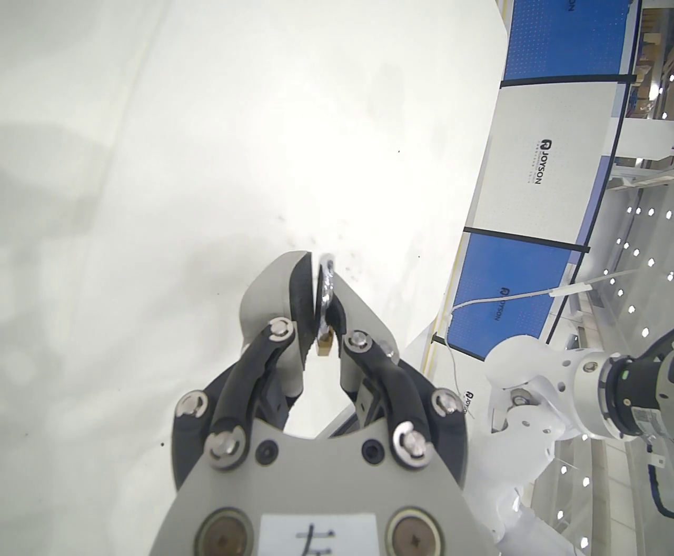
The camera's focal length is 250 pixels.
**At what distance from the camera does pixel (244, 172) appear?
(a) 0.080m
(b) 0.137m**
b

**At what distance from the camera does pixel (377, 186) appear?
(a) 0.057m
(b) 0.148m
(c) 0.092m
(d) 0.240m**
d

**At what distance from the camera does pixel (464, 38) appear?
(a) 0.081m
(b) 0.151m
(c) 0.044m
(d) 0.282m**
d

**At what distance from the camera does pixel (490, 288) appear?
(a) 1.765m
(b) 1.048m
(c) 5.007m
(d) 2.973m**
d

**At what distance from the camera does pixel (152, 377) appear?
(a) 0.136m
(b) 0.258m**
a

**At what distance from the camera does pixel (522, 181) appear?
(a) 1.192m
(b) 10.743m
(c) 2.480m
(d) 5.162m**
c

